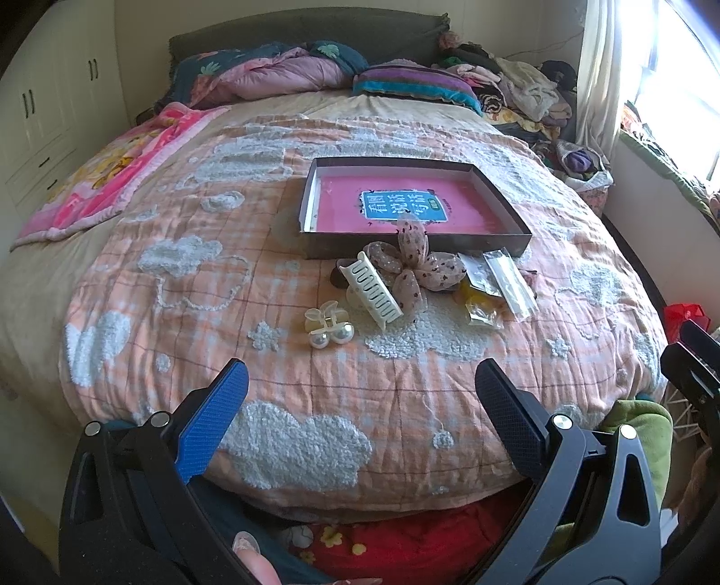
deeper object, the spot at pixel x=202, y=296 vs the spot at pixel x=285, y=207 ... spot at pixel x=285, y=207
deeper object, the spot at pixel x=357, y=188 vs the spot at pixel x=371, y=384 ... spot at pixel x=357, y=188
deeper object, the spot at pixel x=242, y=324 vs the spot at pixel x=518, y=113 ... spot at pixel x=518, y=113
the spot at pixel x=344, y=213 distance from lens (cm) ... 39
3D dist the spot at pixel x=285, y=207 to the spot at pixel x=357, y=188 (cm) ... 12
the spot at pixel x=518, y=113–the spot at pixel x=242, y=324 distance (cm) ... 192
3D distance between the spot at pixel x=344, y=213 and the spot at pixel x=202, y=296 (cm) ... 22
